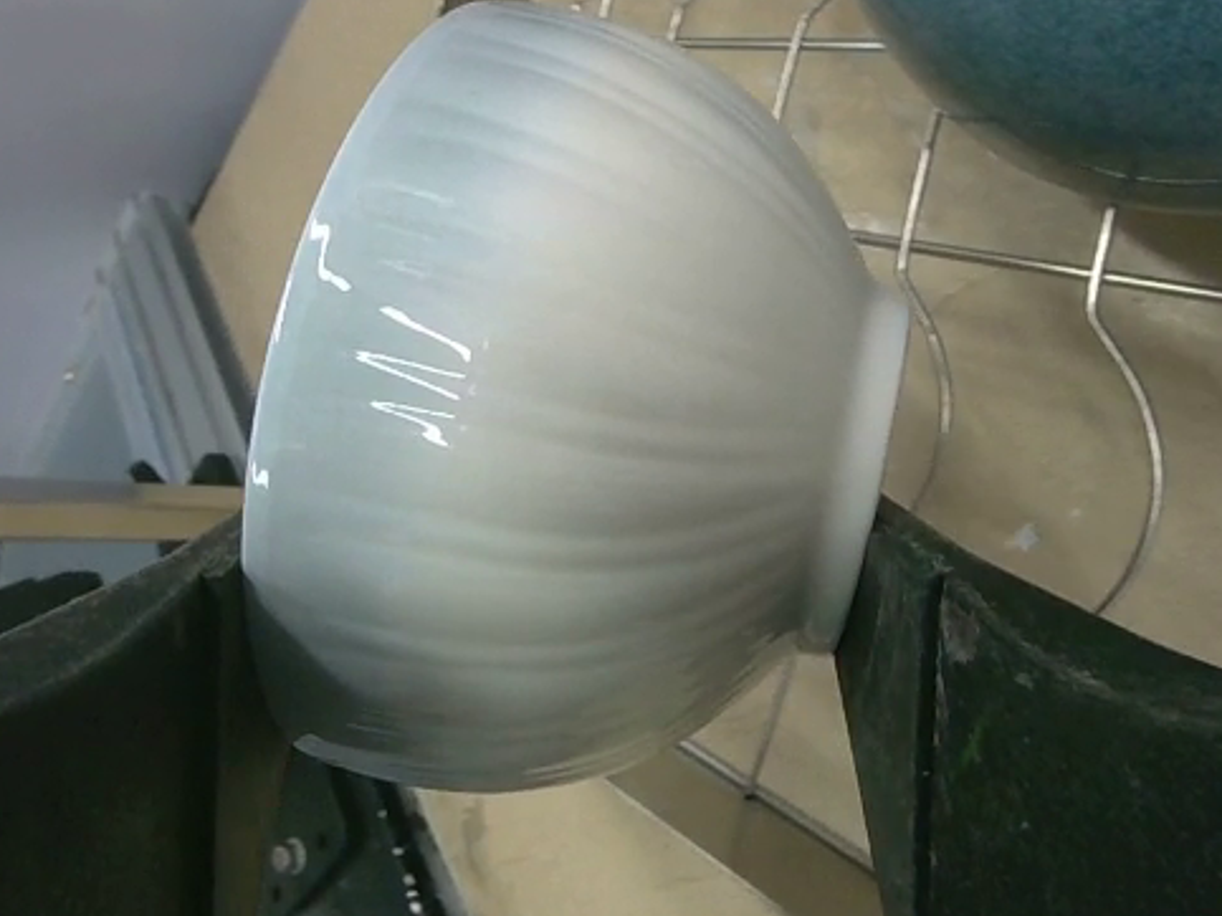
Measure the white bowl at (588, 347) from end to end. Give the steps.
Real size ≈ 8.8 cm
Opposite edges: (489, 787), (660, 45)
Size in pixels = √((660 − 489)² + (787 − 45)²) = 761 px
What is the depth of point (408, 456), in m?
0.098
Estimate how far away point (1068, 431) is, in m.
0.219
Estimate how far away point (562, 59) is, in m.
0.111
